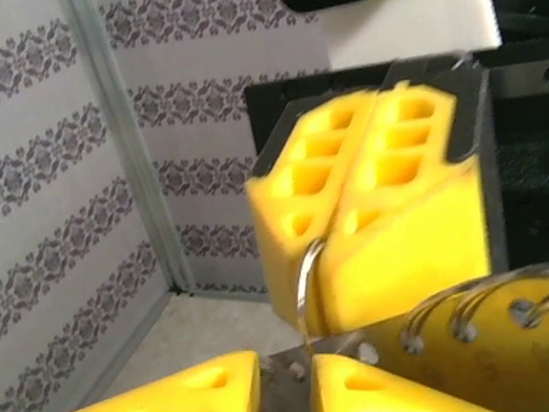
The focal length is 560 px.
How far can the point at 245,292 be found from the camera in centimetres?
103.7

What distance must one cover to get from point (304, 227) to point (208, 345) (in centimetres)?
82.6

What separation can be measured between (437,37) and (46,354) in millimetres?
802

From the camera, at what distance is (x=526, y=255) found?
0.517 feet

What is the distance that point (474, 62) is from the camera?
0.472ft

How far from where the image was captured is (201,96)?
34.07 inches

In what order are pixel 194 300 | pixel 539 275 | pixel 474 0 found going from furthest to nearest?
pixel 194 300 → pixel 474 0 → pixel 539 275

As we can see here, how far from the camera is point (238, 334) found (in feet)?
2.98

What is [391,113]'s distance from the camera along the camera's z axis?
130 mm

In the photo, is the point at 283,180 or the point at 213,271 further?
the point at 213,271

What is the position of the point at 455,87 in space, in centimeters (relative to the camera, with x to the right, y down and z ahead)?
(4.3, -2.8, 13.0)

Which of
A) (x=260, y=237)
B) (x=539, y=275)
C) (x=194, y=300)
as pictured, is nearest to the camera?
(x=539, y=275)

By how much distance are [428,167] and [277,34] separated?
0.70 meters

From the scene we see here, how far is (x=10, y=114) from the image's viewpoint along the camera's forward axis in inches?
29.70

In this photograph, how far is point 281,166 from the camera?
0.417 feet

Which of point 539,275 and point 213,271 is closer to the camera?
point 539,275

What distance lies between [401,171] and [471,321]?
0.03 m

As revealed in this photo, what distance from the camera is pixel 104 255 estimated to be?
928 millimetres

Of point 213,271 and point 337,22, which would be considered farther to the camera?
point 213,271

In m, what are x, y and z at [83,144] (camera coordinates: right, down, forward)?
(-0.299, -0.097, 0.879)

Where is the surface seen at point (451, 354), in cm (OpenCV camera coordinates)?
(3.1, 2.6, 9.9)

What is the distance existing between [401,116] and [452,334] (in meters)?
0.06

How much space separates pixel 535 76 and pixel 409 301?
0.277 feet
